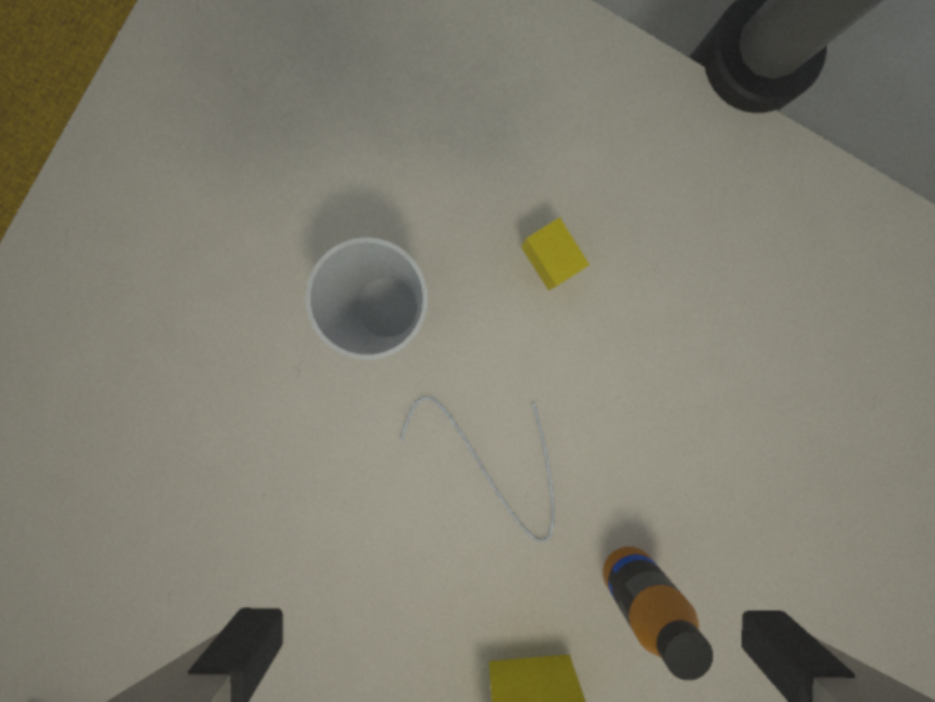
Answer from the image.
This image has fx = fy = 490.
Which way is the cup from the fingertips, left or right, and how far (meters)?
0.093 meters left.
State the lateral offset of the bottle with respect to the gripper tips. (Unit: meters)
0.114 meters right.
Compute the left/right, up/down and forward/back components of the move to the block at pixel (x=554, y=253), in the hand frame. (Unit: meters)
0.054 meters right, then 0.124 meters up, then 0.260 meters forward.
How far does point (x=178, y=182) sit from the gripper fingertips (meters)?
0.423 meters.
image from the wrist: is it up or down to get on the cup
Up.
How much should the hand move in the plane perpendicular to the gripper's axis to point right at point (x=733, y=403) (meters)?
0.209 meters right, then 0.007 meters up.
